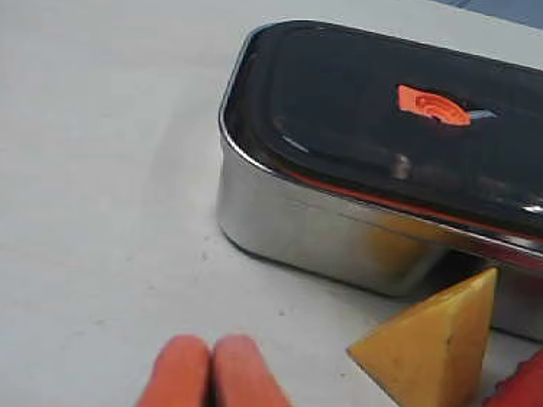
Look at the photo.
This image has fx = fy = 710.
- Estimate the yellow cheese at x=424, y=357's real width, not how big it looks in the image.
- Best guess: 60mm.
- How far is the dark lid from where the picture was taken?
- Somewhere near 325mm.
